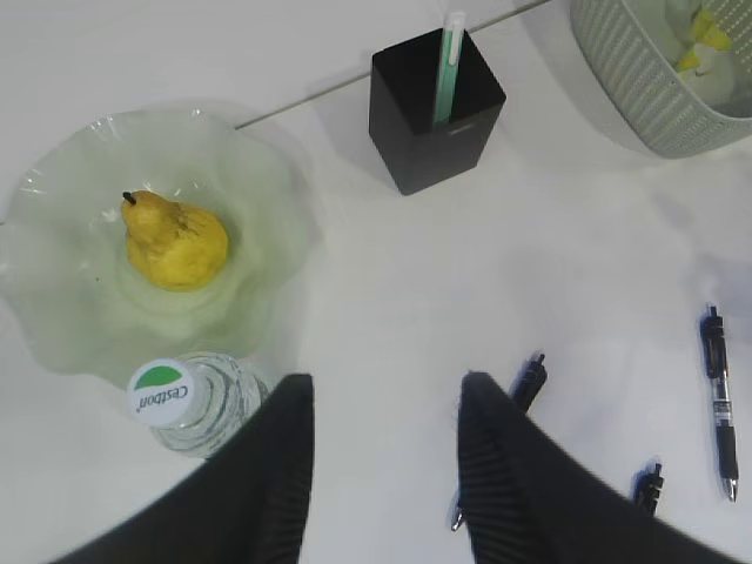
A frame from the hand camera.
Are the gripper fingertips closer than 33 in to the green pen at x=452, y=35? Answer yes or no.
yes
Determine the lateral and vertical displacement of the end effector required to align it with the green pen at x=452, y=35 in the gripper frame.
2.0 in right / 3.0 in up
